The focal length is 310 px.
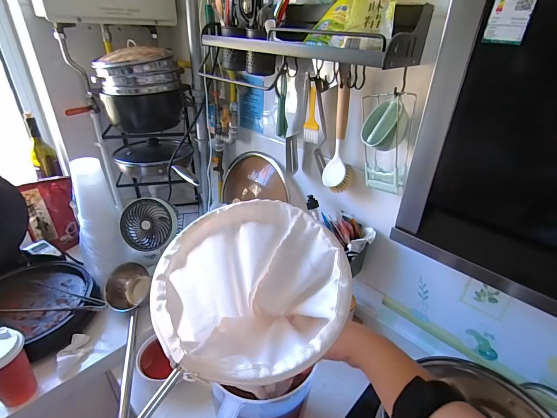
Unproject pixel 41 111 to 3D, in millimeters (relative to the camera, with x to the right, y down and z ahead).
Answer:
(-780, -322, 1033)

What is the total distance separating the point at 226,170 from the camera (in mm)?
1088

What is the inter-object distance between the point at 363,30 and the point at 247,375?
1.740 feet

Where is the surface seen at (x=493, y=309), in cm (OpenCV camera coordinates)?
(42.7, 20.0, 62.2)

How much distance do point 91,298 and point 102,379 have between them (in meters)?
0.187

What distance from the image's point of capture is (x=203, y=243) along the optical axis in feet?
1.194

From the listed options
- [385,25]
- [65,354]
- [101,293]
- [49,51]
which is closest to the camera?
[385,25]

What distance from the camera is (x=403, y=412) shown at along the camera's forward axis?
27.4cm

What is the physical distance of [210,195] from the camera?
3.751ft

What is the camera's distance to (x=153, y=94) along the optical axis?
0.878 metres

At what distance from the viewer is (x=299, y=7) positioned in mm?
673

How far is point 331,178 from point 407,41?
0.314 metres

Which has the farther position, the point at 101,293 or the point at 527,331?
the point at 101,293

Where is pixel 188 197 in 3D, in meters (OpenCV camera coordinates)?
(-0.386, -0.049, 1.348)

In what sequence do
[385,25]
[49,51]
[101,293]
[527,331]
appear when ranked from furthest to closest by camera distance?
[49,51], [101,293], [527,331], [385,25]

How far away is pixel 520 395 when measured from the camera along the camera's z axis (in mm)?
509

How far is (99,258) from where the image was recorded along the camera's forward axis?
32.11 inches

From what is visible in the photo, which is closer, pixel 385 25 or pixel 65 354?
pixel 385 25

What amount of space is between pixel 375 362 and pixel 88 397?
2.342 feet

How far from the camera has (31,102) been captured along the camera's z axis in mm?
1033

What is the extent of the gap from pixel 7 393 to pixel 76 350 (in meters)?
0.130

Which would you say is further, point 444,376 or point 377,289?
point 377,289

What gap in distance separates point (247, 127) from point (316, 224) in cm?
68.7
